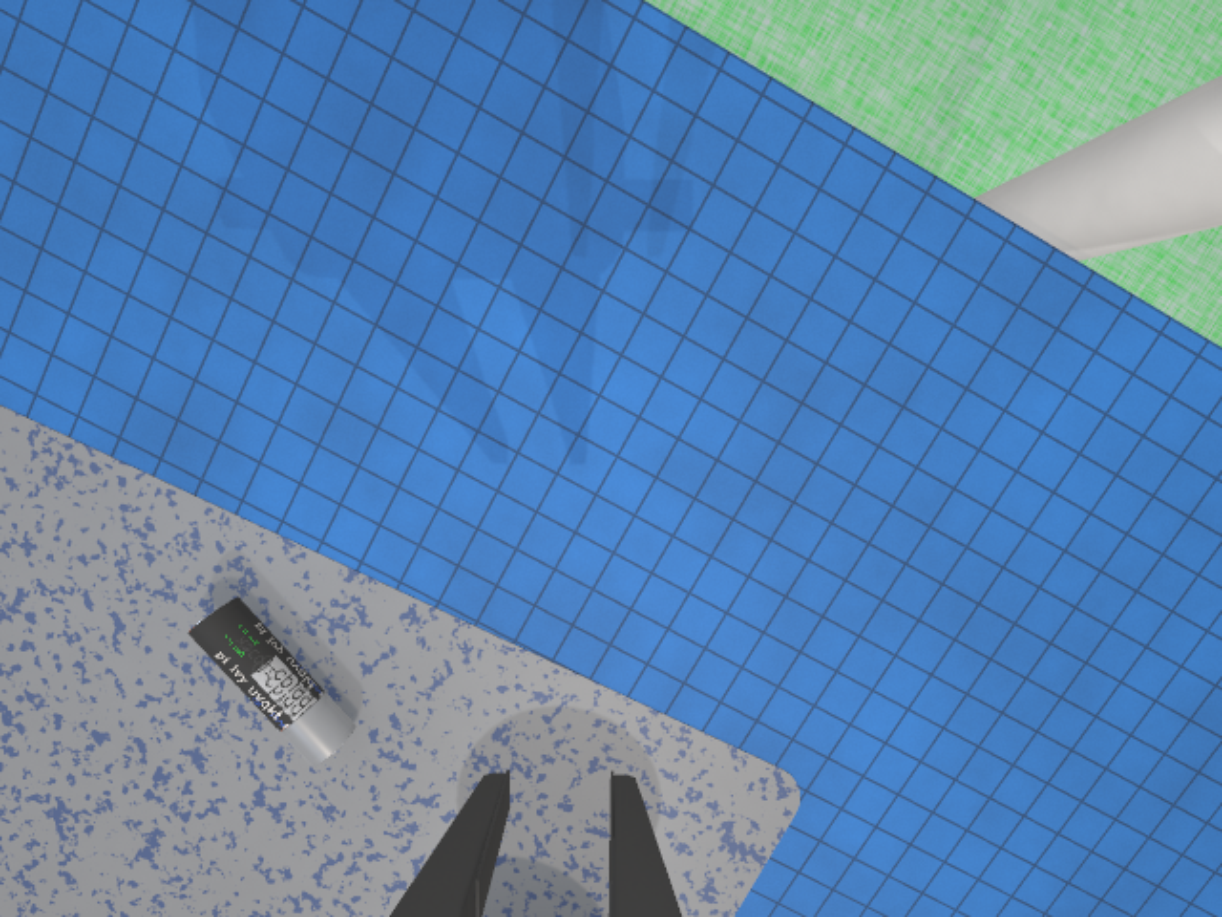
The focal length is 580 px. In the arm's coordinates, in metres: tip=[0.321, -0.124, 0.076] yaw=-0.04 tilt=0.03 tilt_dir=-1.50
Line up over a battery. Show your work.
Battery: at (273, 681)
Where the gripper would land: (586, 589)
Error right in the image ~ -0.109 m
Error up in the image ~ -0.028 m
Image right, in the arm's axes = (cos(yaw), sin(yaw)) = (cos(-0.04), sin(-0.04)) = (0.999, -0.040)
Image up, in the arm's axes = (-sin(yaw), cos(yaw)) = (0.040, 0.999)
Move = error right * image right + error up * image up = -0.109 * (0.999, -0.040) + (-0.028) * (0.040, 0.999) = (-0.110, -0.024) m
Goal = tip + move = (0.321, -0.124) + (-0.110, -0.024) = (0.211, -0.148) m
Distance to move = sqrt((-0.110)**2 + (-0.024)**2) = 0.113 m
Already lined up (within 0.02 m)? 0.113 >= 0.02, so no
